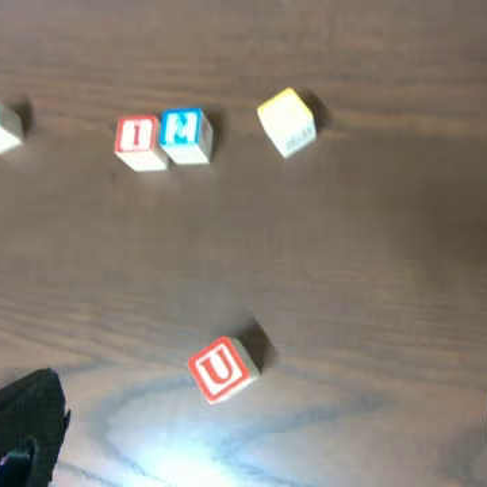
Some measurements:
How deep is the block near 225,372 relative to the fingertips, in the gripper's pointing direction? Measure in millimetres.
138 millimetres

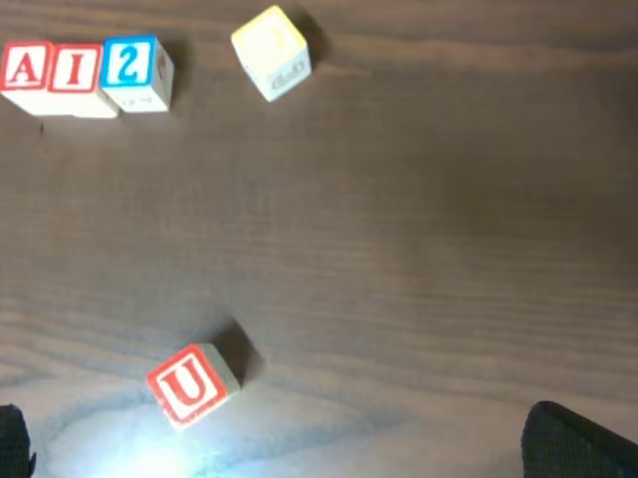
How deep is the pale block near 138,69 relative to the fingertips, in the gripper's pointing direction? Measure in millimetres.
214 millimetres

